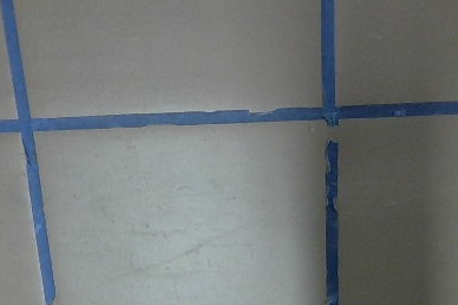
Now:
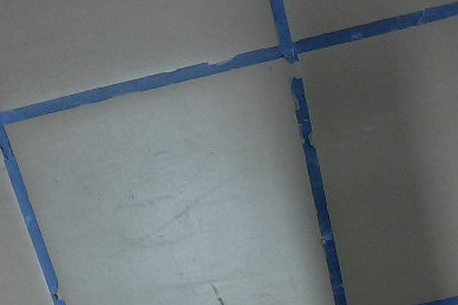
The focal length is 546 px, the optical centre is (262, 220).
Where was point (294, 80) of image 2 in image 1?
[330, 144]
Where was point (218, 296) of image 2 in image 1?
out of view
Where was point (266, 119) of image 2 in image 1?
[294, 175]
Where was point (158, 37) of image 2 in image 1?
[205, 76]
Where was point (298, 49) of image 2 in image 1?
[340, 114]
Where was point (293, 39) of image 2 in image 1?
[337, 104]
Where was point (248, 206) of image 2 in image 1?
[260, 255]
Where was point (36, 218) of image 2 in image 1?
[46, 227]
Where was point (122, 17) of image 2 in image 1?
[172, 49]
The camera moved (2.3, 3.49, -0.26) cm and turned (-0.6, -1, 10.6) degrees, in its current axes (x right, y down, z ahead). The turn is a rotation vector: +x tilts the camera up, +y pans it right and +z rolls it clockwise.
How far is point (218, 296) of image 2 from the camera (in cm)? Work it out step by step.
Match in image 1: out of view, so can't triangulate
Estimated depth ≈ 47.6 cm
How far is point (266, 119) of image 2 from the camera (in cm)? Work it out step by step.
Match in image 1: (294, 175)
Lens distortion: small
Without the rotation = (294, 175) rotated by (0.6, 1, -10.6) degrees = (294, 163)
Parallax in y = 163 - 119 = 44 px
Pixels from centre = 163 - 220 = -57 px
Depth = (focal length * move down - pixels from centre * move ahead) / parallax = (546 * 3.49 - (-57) * (-0.26)) / 44 = (1905.54 - 14.82) / 44 = 1890.72 / 44 = 43.0 cm
